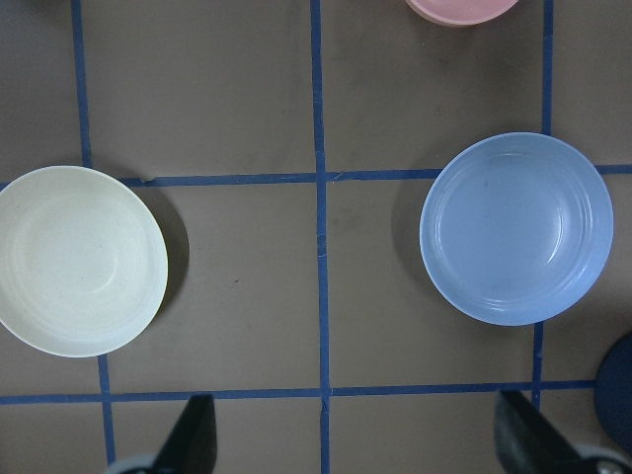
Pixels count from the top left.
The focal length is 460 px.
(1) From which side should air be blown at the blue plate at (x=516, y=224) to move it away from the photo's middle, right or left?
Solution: left
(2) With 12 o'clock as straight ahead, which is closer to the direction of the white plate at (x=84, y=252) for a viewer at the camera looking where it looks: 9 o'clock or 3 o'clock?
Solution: 9 o'clock
